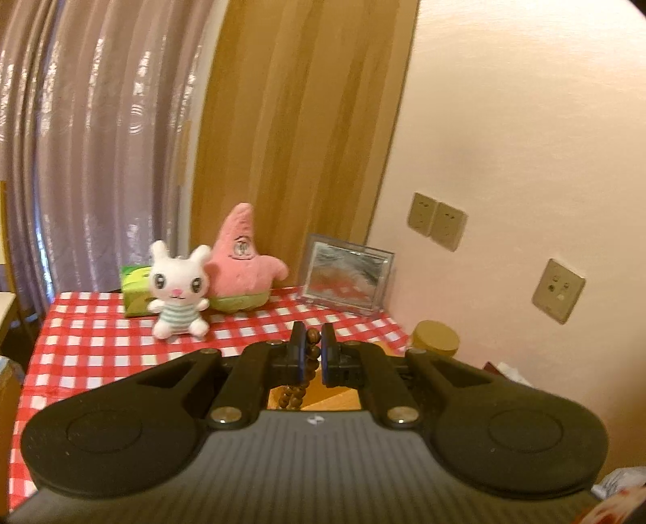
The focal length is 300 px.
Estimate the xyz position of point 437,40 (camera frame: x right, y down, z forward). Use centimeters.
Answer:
(31.0, -54.9, 57.6)

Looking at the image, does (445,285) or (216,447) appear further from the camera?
(445,285)

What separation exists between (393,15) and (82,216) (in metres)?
1.532

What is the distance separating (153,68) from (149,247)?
879 millimetres

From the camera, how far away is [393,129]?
0.755 meters

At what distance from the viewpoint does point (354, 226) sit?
2.756 feet

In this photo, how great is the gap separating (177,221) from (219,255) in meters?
0.908

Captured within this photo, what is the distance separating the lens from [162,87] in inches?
42.70

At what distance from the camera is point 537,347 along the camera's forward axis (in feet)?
1.359

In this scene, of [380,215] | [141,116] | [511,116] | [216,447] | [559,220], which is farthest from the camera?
[141,116]

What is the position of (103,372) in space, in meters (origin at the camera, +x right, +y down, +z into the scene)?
(-0.369, 0.204, 0.400)

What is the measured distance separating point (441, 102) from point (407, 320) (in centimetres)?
55.0

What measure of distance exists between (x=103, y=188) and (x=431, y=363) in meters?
1.540

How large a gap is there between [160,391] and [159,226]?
58.97 inches

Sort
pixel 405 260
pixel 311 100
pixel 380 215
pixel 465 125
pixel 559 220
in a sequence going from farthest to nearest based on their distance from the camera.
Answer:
pixel 380 215, pixel 405 260, pixel 311 100, pixel 465 125, pixel 559 220

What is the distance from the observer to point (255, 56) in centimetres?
53.1

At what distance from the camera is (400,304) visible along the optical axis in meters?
0.764

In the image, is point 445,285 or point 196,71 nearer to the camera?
point 445,285

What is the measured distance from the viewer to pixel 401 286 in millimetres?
759

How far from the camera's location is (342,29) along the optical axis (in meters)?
0.575

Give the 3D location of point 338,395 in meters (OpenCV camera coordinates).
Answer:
(0.039, 0.240, 0.477)

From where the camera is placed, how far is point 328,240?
74.0 cm
